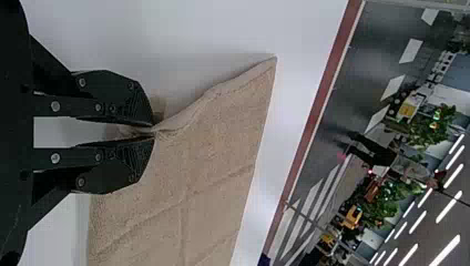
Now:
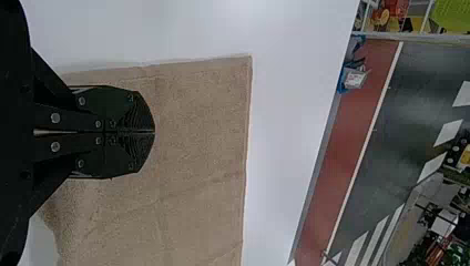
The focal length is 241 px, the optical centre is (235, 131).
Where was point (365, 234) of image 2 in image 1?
[320, 182]
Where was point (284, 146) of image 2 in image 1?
[275, 135]
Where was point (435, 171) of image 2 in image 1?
[379, 122]
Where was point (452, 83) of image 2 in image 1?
[400, 43]
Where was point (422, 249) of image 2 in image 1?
[363, 188]
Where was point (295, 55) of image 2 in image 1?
[294, 41]
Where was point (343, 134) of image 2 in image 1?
hidden
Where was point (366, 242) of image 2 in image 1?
[320, 188]
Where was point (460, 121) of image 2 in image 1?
[403, 76]
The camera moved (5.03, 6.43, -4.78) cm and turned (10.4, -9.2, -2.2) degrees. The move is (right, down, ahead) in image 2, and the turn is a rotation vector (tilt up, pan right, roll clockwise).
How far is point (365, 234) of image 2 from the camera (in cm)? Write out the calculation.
In image 1: (320, 182)
Lens distortion: small
Corrected for the turn = (320, 182) rotated by (-10.4, 9.2, 2.2) degrees = (370, 241)
Shift in y = 241 - 234 = 7 px, too small to triangulate
Depth by eye ≈ 430.8 cm
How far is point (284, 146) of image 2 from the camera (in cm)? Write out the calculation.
In image 1: (275, 135)
Lens distortion: small
Corrected for the turn = (275, 135) rotated by (-10.4, 9.2, 2.2) degrees = (317, 183)
Shift in y = 183 - 146 = 37 px
Pixels from centre = 183 - 131 = 52 px
Depth = (focal length · move down - pixels from centre · move ahead) / shift = (241 · 6.43 - 52 · (-4.78)) / 37 = (1549.63 - (-248.56)) / 37 = 1798.19 / 37 = 48.6 cm
